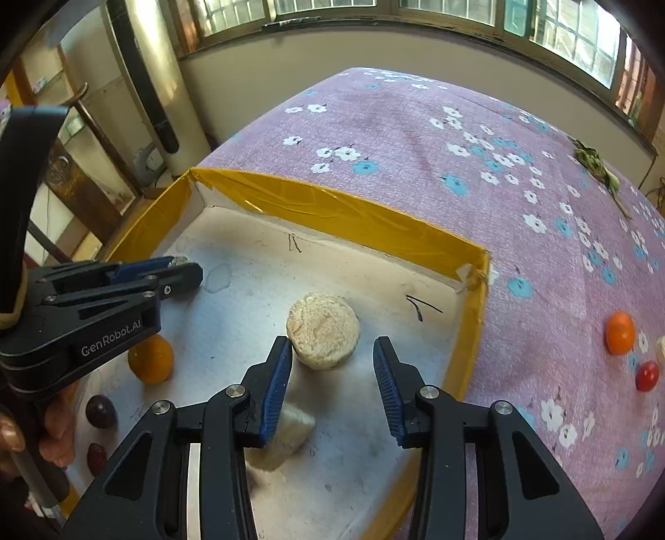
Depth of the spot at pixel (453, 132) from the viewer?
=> 241 mm
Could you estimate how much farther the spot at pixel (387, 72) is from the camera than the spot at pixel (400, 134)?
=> 135 mm
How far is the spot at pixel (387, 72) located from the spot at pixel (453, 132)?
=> 276 mm
